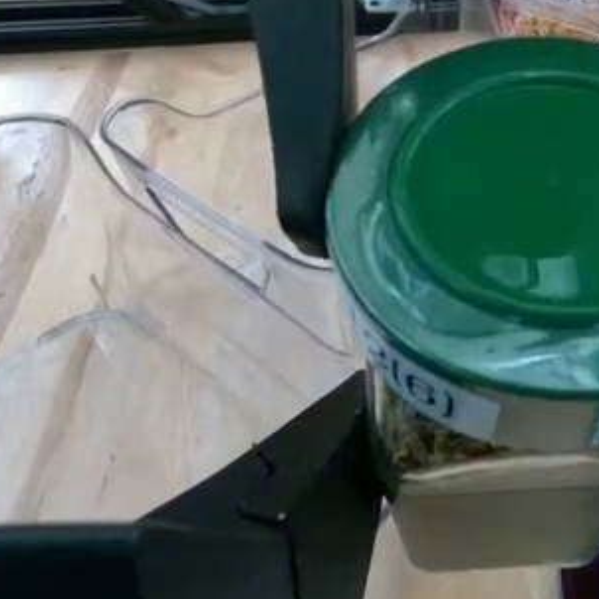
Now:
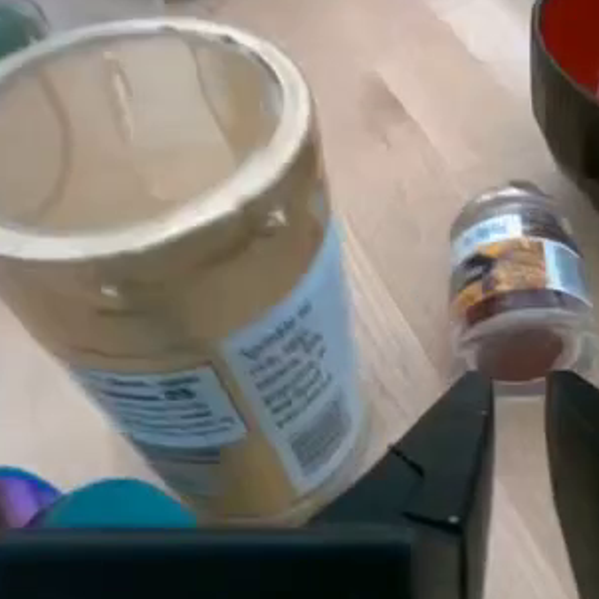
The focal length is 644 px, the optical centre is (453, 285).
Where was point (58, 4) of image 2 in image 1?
hidden
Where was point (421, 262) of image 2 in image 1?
out of view
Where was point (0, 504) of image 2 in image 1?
hidden
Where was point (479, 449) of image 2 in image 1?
on the gripper
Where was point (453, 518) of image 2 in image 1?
on the gripper
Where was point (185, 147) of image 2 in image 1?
out of view
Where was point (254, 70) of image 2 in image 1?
out of view
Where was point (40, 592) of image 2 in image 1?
on the gripper
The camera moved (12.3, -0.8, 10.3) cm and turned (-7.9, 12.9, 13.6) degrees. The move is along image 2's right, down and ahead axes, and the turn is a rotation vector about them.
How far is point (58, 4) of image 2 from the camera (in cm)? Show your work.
In image 1: hidden, so can't triangulate
Estimated depth: about 34.6 cm
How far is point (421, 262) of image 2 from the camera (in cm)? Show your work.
In image 1: out of view, so can't triangulate
Estimated depth: about 23.6 cm
